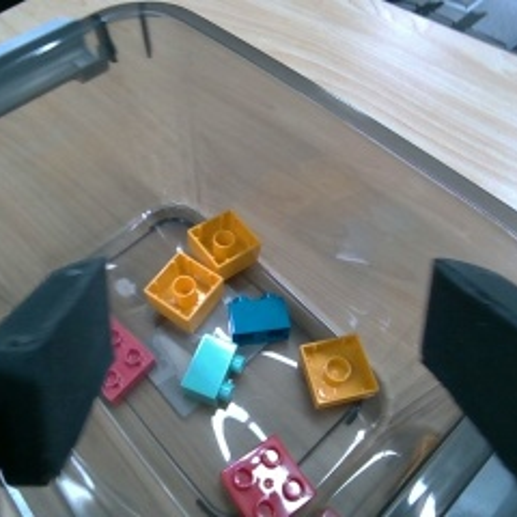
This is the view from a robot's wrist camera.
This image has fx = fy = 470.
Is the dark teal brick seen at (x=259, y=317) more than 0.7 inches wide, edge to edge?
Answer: Yes
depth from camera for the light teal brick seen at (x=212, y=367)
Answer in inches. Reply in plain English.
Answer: It's 9.5 inches away.
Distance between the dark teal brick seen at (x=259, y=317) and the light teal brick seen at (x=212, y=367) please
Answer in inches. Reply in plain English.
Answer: 1.5 inches
